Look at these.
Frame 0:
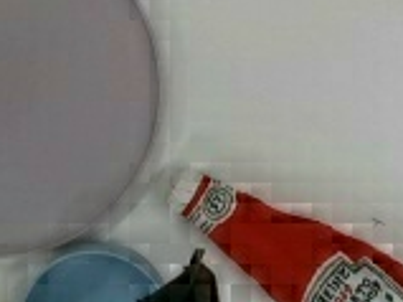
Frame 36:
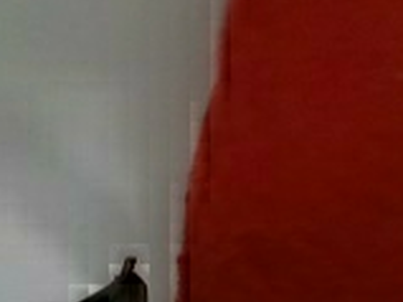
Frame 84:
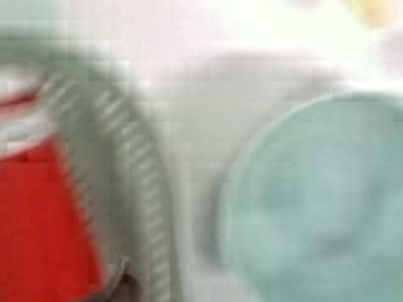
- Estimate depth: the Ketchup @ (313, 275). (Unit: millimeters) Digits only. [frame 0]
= 550
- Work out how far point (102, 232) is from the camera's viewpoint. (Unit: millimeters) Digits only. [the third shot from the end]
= 557
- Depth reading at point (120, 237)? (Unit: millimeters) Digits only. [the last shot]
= 404
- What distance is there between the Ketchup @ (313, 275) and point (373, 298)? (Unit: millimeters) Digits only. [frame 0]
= 44
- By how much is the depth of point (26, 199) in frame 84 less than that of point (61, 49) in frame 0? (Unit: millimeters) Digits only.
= 136
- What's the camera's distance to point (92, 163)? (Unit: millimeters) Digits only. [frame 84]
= 404
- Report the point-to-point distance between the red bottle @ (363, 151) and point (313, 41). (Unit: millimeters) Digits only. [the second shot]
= 24
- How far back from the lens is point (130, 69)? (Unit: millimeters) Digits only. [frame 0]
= 539
